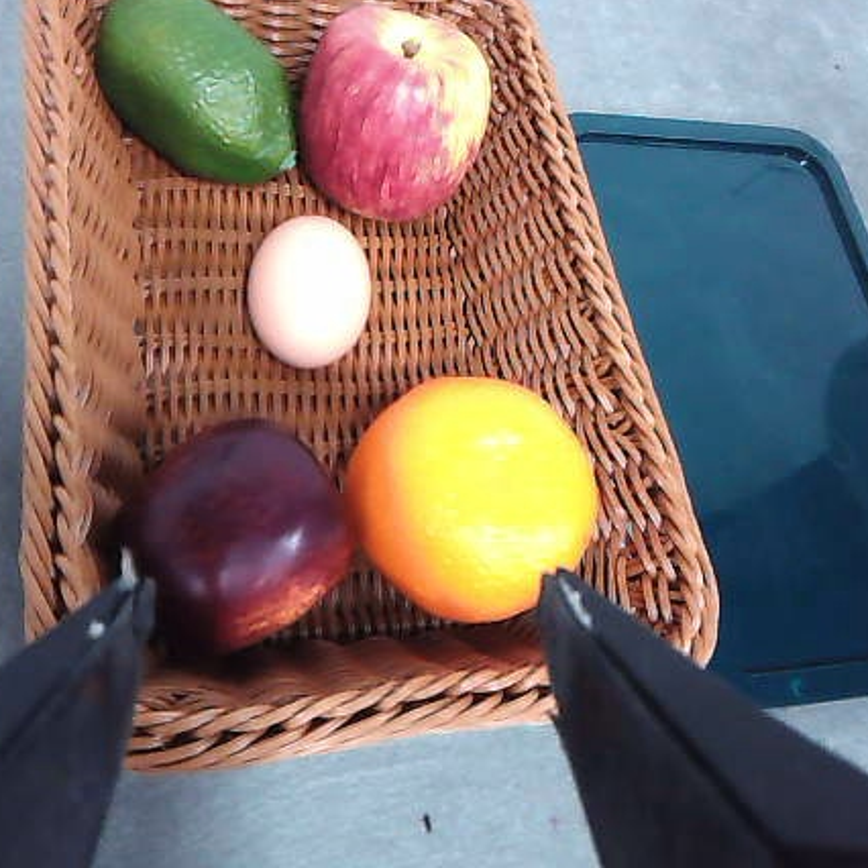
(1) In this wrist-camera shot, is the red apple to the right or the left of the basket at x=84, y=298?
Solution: right
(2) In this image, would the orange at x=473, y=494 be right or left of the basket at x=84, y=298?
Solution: right
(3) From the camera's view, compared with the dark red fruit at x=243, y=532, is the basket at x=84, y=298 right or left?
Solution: left
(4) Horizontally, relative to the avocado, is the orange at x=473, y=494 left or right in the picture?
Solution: right
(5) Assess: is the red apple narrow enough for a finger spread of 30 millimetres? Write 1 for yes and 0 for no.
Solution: 0
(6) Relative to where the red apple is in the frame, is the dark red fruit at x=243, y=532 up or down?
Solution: down
